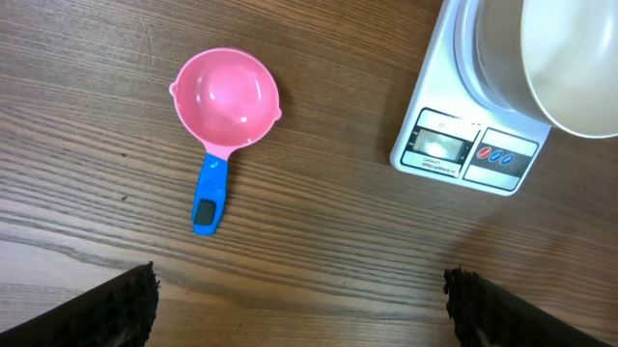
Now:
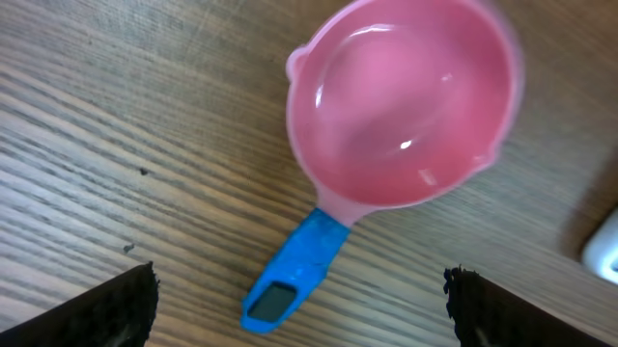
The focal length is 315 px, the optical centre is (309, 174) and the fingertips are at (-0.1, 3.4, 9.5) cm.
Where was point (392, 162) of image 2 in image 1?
[238, 127]
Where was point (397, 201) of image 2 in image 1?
[244, 143]
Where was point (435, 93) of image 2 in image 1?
[251, 92]
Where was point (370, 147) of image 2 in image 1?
[230, 122]
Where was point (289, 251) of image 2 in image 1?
[202, 179]
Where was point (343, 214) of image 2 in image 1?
[221, 154]
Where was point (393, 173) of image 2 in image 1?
[239, 131]
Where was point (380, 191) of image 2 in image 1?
[235, 140]
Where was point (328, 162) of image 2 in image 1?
[209, 131]
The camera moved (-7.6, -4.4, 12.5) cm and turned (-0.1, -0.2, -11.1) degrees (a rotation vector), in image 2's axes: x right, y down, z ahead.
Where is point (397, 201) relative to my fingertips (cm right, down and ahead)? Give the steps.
Match in image 1: (244, 143)
Lens distortion: small
Without the rotation = (244, 143) rotated by (0.1, 0.2, 11.1) degrees = (252, 131)
Disparity in x = 252 - 397 = -145 px
Pixels from centre = 252 - 309 = -57 px
Depth = (focal length × move right - pixels from centre × move ahead) / disparity = (315 × (-7.6) - (-57) × 12.5) / (-145) = (-2394 - (-712.5)) / (-145) = -1681.5 / (-145) = 11.6 cm
Right of the camera = (x - centre x) × depth / focal length = (397 - 309) × 11.6 / 315 = 3.2 cm
Down from the camera = (y - centre y) × depth / focal length = (201 - 174) × 11.6 / 315 = 1.0 cm
Offset = (right, down, depth) - fingertips = (3.2, 1.0, 11.6) - (-0.1, 3.4, 9.5) = (3.3, -2.4, 2.1) cm
Between the fingers? no
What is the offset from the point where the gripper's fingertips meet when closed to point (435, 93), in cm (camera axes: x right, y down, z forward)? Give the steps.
Match in image 1: (251, 92)
Lens distortion: small
Without the rotation = (251, 92) rotated by (0.1, 0.2, 11.1) degrees = (269, 82)
Disparity in x = 269 - 435 = -166 px
Pixels from centre = 269 - 309 = -40 px
Depth = (focal length × move right - pixels from centre × move ahead) / disparity = (315 × (-7.6) - (-40) × 12.5) / (-166) = (-2394 - (-500)) / (-166) = -1894 / (-166) = 11.4 cm
Right of the camera = (x - centre x) × depth / focal length = (435 - 309) × 11.4 / 315 = 4.6 cm
Down from the camera = (y - centre y) × depth / focal length = (93 - 174) × 11.4 / 315 = -2.9 cm
Offset = (right, down, depth) - fingertips = (4.6, -2.9, 11.4) - (-0.1, 3.4, 9.5) = (4.7, -6.3, 1.9) cm
Between the fingers? no
